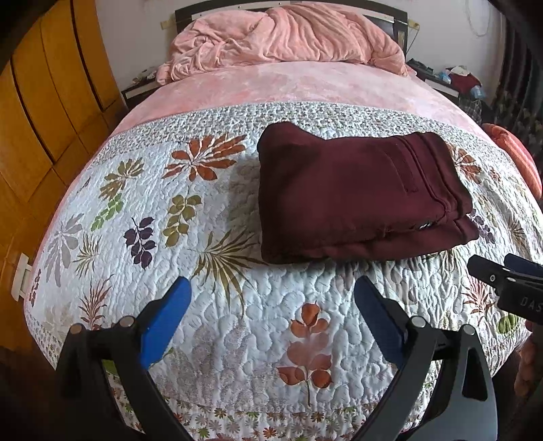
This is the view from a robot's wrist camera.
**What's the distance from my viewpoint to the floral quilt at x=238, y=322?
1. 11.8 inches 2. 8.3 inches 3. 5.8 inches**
2. 8.3 inches

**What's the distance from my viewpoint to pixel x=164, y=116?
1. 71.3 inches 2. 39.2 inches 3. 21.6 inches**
3. 21.6 inches

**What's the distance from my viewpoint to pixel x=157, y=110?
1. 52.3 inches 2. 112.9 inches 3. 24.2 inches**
3. 24.2 inches

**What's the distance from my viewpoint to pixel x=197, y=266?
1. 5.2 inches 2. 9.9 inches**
2. 9.9 inches

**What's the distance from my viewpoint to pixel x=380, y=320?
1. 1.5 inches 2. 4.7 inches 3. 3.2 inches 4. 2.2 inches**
3. 3.2 inches

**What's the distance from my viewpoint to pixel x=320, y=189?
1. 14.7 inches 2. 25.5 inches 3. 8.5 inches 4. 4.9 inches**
3. 8.5 inches

